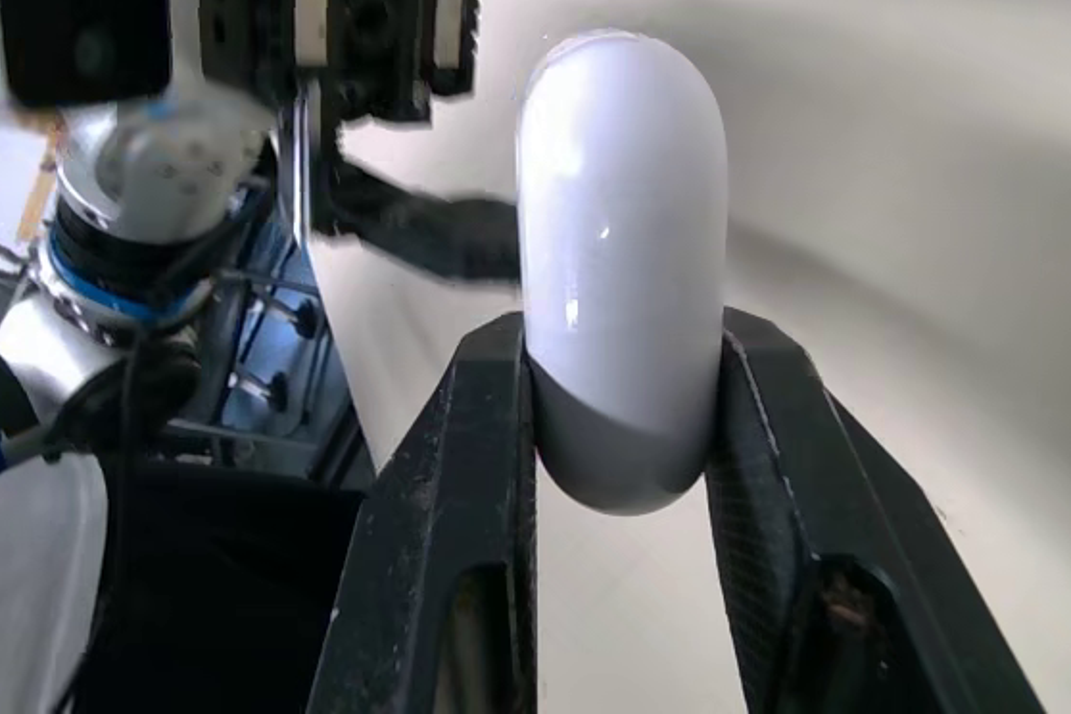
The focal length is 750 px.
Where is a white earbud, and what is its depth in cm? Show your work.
Pixel: (620, 142)
Endpoints: (622, 33), (622, 513)
Size in the image = 513 - 33 = 480 px
Physical size ≈ 5.0 cm
Distance = focal length * physical size / size in the image = 750 * 5.0 / 480 = 7.8 cm
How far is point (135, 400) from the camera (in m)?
0.331
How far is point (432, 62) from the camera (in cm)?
18.1
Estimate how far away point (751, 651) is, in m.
0.069
